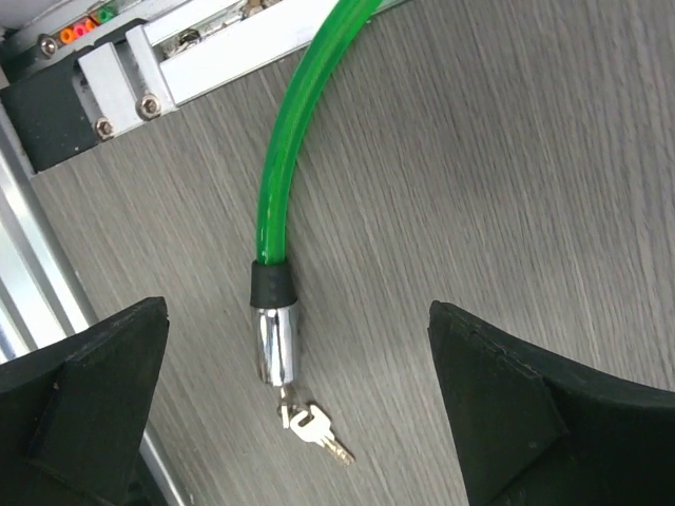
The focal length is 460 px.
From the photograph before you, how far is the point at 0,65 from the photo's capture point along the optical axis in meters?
0.235

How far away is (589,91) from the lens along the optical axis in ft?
0.581

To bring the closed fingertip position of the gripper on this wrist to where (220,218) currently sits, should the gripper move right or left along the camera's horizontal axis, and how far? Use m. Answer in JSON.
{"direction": "left", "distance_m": 0.041}

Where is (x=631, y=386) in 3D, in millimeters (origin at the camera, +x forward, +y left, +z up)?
(82, -51, -23)

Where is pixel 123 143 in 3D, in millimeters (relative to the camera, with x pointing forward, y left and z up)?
(209, 101, 52)

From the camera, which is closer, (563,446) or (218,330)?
(563,446)

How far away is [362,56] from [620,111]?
100 mm

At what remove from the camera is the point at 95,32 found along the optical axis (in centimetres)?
23.8

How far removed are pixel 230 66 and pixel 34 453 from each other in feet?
0.601

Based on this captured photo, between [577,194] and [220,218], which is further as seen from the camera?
[220,218]

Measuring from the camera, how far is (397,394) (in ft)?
0.741

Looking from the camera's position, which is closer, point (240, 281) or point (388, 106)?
point (388, 106)

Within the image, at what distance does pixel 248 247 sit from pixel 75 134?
0.113 metres

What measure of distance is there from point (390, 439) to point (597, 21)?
20.1 centimetres

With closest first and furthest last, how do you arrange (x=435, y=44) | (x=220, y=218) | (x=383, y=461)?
(x=435, y=44), (x=220, y=218), (x=383, y=461)

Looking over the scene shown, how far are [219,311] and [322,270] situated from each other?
58mm

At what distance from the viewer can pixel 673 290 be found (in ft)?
0.635

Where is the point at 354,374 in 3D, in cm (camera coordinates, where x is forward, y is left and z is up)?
(22.6, -0.8, -6.0)

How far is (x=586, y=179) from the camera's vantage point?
7.32 inches

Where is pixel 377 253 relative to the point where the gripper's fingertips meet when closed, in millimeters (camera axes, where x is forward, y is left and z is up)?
(58, -31, 18)

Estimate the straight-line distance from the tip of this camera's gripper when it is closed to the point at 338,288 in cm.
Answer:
6.7

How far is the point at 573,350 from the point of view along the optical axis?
20.7 cm

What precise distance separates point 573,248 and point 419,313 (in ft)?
0.227

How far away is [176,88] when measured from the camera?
0.216m

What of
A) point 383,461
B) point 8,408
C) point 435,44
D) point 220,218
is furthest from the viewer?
point 383,461

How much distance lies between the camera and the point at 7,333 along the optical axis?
0.247 metres

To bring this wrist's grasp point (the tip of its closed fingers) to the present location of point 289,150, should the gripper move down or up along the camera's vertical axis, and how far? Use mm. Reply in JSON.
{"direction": "up", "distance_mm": 61}
